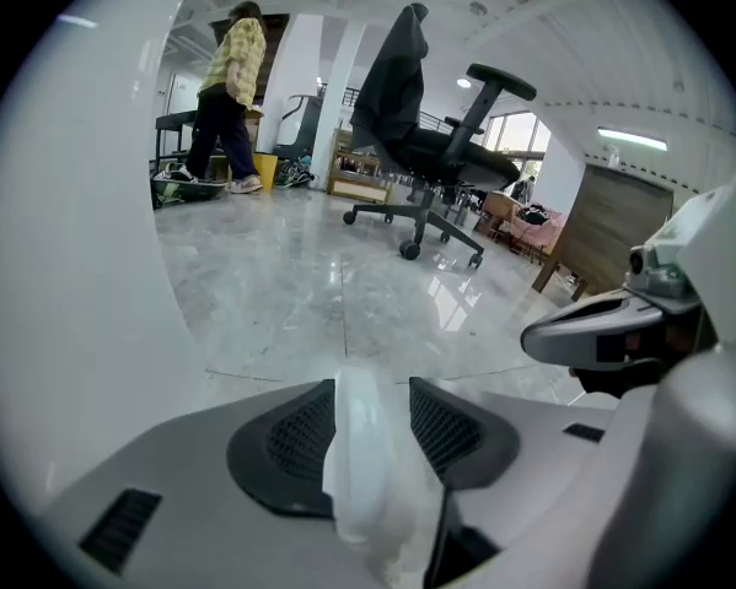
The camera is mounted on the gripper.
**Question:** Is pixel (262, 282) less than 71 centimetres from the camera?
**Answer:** yes

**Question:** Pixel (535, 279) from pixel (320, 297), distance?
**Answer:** ~150.2 centimetres

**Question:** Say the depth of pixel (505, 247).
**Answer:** I'd estimate 230.6 centimetres.

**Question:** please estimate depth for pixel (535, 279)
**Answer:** Looks like 107.3 centimetres.

